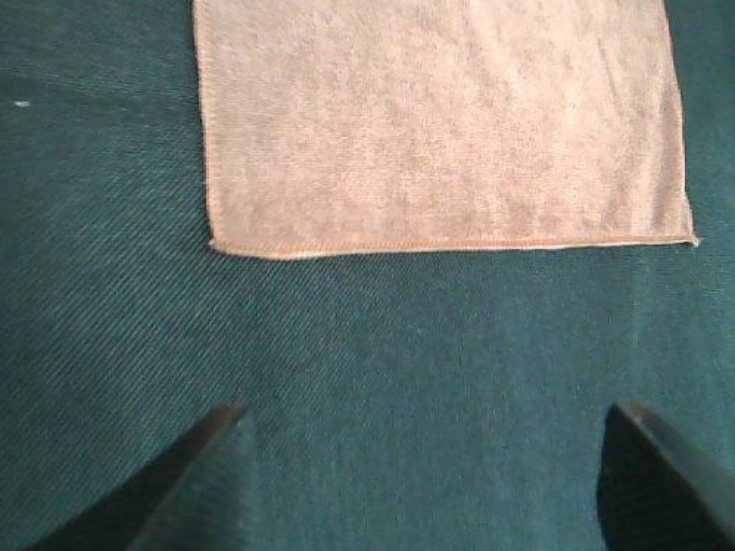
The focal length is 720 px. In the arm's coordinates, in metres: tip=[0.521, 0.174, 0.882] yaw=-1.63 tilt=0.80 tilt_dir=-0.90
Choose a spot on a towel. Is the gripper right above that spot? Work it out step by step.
Towel: pixel (438, 93)
Where the gripper would land: (132, 410)
Offset right in the picture ~ 0.138 m
Offset up in the picture ~ 0.146 m
Picture right, in the arm's axes = (cos(yaw), sin(yaw)) = (cos(-1.63), sin(-1.63)) = (-0.059, -0.998)
Picture up, in the arm's axes = (-sin(yaw), cos(yaw)) = (0.998, -0.059)
Move = offset right * picture right + offset up * picture up = 0.138 * (-0.059, -0.998) + 0.146 * (0.998, -0.059) = (0.138, -0.146) m
New position = tip + move = (0.521, 0.174) + (0.138, -0.146) = (0.659, 0.028) m
Distance to move = sqrt(0.138**2 + (-0.146)**2) = 0.201 m
Lined up (within 0.02 m)? 0.201 >= 0.02, so no
